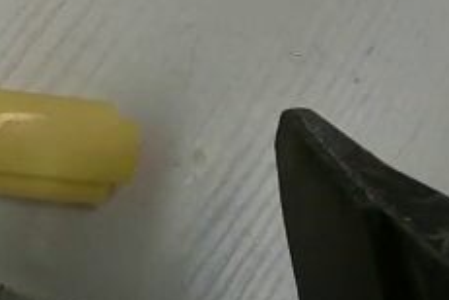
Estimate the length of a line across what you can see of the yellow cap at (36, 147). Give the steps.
Physical size ≈ 2.3 cm
Edge pixels: (31, 197), (43, 94)
Size in the image = √((43 - 31)² + (197 - 94)²) = 104 px
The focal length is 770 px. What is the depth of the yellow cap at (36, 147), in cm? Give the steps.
Distance from the camera = focal length × physical size / size in the image = 770 × 2.3 / 104 = 17.0 cm
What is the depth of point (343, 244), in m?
0.104
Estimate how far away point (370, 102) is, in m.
0.202
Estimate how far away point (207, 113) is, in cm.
19.3
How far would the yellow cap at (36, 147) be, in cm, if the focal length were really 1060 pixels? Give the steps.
Distance from the camera = focal length × physical size / size in the image = 1060 × 2.3 / 104 = 23.4 cm
